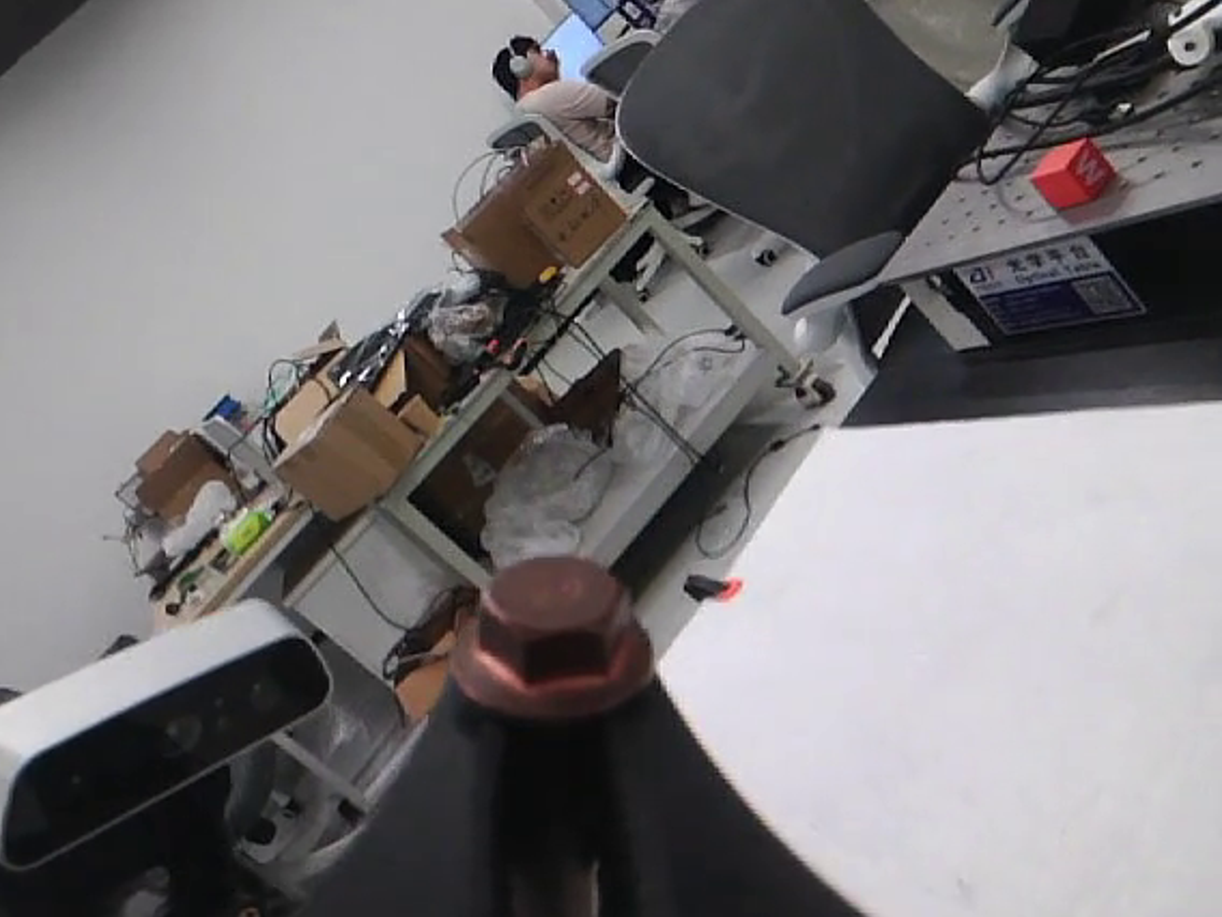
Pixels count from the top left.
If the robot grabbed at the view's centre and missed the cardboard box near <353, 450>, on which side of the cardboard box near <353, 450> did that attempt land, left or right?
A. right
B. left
A.
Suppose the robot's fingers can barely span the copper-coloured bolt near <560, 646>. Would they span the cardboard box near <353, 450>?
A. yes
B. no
B.
